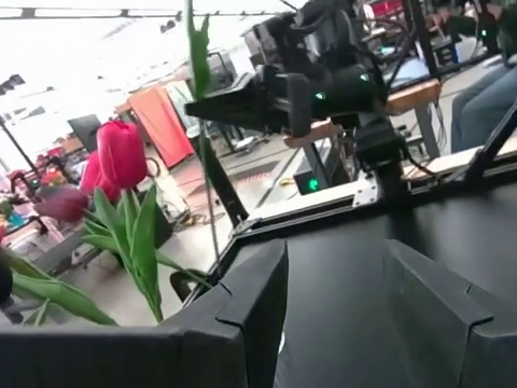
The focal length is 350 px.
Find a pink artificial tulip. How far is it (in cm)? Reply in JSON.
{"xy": [119, 140], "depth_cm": 23.3}
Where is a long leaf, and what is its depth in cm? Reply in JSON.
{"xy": [64, 300], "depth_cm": 23.8}
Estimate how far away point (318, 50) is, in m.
0.396
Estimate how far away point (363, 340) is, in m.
0.416
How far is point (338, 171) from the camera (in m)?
2.055
